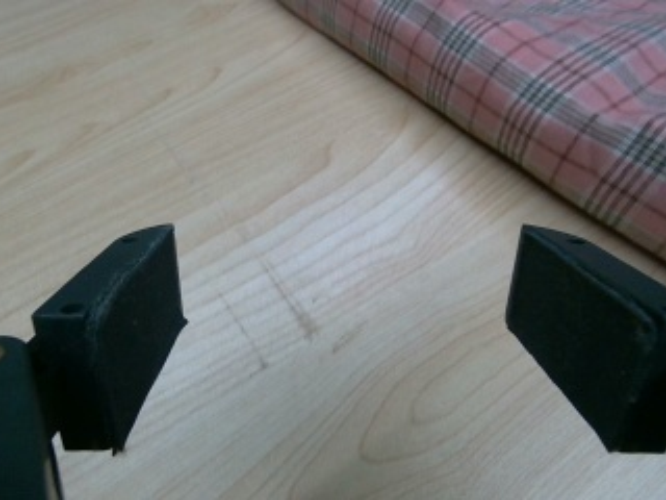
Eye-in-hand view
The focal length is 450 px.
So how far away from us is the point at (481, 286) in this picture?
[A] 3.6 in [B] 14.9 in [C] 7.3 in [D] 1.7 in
C
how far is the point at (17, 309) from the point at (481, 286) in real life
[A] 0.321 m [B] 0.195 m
B
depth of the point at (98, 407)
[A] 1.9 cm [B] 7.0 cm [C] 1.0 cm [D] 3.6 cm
B
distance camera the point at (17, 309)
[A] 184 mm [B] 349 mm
A
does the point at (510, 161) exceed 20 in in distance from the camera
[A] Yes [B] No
B
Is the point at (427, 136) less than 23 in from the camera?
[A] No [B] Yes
B
